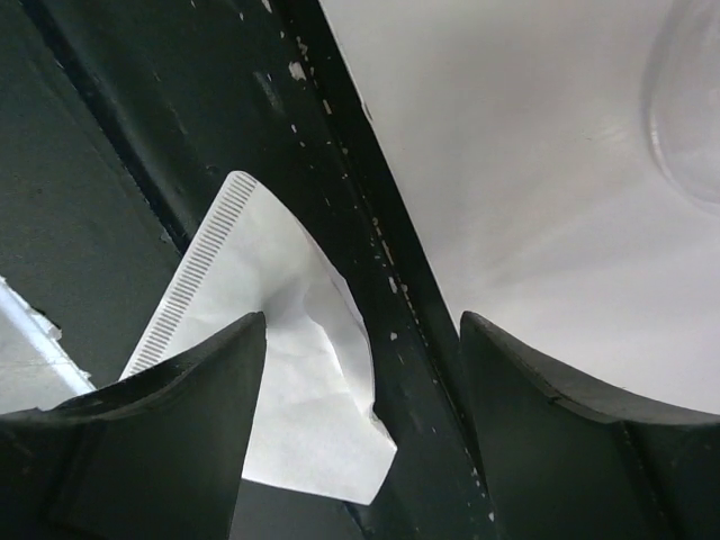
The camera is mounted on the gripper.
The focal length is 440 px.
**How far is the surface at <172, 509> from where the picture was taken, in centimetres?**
about 7.8 cm

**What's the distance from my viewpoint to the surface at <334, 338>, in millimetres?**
about 163 mm

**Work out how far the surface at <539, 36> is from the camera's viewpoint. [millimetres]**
about 132 mm

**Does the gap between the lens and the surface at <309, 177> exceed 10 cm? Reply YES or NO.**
YES

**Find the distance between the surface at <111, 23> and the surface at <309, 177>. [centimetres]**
about 6.9 cm

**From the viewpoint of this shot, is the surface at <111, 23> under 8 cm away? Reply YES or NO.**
NO

